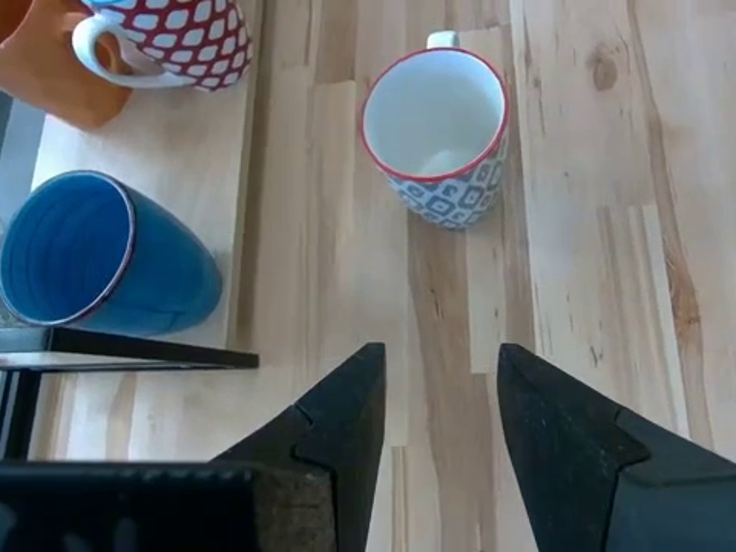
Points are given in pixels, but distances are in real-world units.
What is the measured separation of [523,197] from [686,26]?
179 millimetres

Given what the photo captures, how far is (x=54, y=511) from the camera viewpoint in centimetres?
3.7

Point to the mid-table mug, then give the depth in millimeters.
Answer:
[439,140], 358 millimeters

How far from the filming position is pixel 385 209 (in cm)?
38.5

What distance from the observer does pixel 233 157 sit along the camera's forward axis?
383 millimetres

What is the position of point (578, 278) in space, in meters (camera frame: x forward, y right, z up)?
(0.329, 0.144, -0.002)

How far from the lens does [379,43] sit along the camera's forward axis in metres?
0.428

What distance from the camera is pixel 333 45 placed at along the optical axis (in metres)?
0.441

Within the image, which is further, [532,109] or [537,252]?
[532,109]

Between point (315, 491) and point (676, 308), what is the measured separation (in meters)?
0.330

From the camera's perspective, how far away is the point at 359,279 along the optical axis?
376 millimetres

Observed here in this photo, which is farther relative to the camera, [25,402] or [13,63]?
[25,402]

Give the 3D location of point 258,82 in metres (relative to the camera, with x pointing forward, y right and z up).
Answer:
(0.453, -0.098, 0.174)

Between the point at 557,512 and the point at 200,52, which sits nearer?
the point at 557,512

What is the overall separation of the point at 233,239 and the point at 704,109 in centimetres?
34.8

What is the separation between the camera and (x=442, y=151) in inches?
14.54

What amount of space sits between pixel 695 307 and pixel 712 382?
1.88 inches

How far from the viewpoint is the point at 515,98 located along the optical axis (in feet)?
1.239
